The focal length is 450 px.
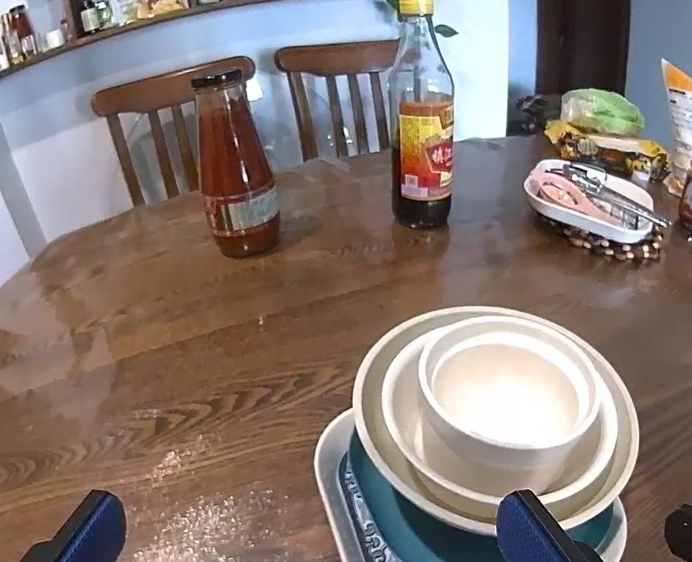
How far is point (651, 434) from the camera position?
0.809 ft

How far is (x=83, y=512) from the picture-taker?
0.268 feet

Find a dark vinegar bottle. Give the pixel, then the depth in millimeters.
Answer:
(422, 118), 402 millimeters

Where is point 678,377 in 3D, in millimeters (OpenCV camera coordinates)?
(268, 62, 286)

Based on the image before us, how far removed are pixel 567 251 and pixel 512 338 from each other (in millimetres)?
267

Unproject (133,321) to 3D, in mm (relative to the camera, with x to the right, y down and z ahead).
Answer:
(-191, 32, 378)

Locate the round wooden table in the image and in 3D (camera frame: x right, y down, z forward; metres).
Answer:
[141,390], at (-0.152, 0.078, 0.306)

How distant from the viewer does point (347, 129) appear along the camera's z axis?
1320 mm

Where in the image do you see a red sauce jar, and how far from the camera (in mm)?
(237, 184), 406 mm

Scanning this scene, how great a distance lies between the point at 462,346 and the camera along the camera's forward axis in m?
0.218

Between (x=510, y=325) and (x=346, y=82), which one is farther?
(x=346, y=82)

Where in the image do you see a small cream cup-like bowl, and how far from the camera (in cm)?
(509, 404), 21.1 cm

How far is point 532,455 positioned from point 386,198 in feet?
1.391

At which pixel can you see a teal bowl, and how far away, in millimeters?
(435,552), 183 millimeters

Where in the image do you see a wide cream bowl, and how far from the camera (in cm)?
(369,397), 20.4 cm

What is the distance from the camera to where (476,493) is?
0.153 meters

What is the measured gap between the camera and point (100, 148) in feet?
4.040

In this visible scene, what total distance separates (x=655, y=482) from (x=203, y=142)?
1.459 feet

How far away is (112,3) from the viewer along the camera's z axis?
972 mm

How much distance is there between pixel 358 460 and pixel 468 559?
0.074 meters

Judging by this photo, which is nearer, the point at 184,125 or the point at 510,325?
the point at 510,325

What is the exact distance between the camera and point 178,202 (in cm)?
59.1
